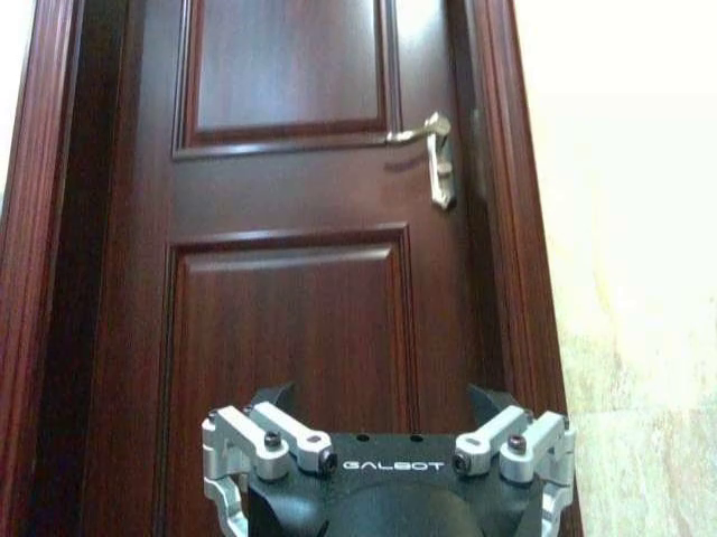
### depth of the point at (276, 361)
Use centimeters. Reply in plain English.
Somewhere near 64.2 cm.

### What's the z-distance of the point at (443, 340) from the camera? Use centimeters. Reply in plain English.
It's about 64.6 cm away.

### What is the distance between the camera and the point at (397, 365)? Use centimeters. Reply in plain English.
The camera is 64.0 cm from the point at (397, 365).

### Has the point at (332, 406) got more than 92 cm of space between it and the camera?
No.

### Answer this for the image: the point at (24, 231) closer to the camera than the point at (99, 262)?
Yes.

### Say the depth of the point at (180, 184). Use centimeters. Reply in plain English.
Roughly 69.7 cm from the viewpoint.

